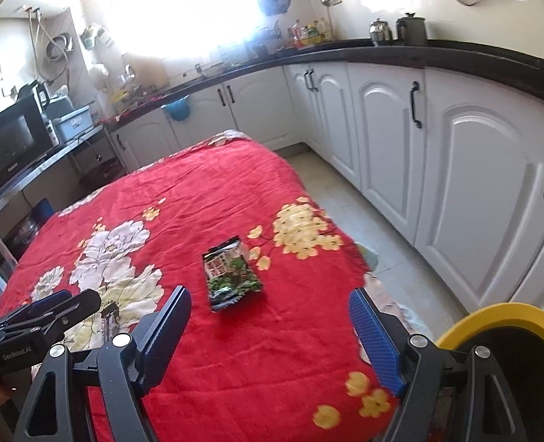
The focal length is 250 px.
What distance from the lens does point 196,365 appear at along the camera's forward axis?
0.173m

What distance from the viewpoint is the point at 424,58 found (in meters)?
0.375

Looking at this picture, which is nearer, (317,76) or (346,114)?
(346,114)

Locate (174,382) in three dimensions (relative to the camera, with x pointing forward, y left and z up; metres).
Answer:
(0.162, 0.082, -0.134)

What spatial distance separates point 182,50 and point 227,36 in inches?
15.29

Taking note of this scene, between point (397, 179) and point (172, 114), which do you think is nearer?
point (397, 179)

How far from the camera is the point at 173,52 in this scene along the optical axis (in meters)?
1.581

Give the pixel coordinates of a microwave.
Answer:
[3,144]

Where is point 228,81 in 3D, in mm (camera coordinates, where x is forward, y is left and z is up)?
(1386, 280, 895)

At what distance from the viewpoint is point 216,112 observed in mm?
1469

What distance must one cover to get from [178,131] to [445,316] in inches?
67.66

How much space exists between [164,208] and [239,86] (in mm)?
1324

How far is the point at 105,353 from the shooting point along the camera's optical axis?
6.0cm

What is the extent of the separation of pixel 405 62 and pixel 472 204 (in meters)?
0.376

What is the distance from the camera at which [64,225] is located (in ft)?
1.705

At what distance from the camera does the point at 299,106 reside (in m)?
1.446

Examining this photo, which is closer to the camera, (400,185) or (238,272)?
(238,272)

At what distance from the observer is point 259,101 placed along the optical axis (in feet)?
4.910
